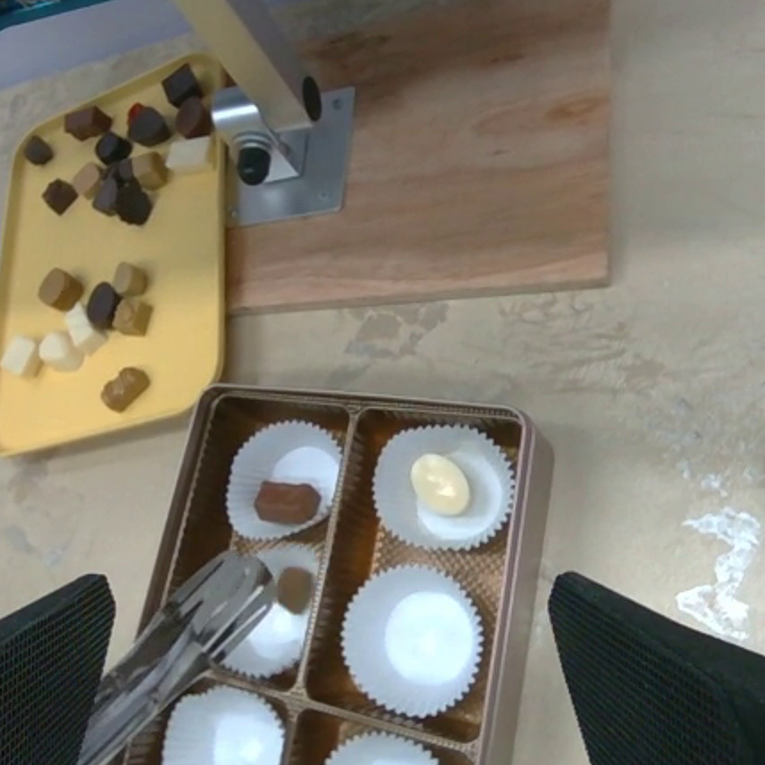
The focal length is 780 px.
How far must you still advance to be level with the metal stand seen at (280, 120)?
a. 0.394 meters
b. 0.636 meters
a
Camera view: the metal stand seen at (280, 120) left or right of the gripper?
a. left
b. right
a
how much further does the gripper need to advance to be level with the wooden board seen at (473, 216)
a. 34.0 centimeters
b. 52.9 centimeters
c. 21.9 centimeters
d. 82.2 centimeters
a
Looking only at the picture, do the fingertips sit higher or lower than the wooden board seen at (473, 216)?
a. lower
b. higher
a
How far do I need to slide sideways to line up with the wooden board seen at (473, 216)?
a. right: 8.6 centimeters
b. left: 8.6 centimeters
a
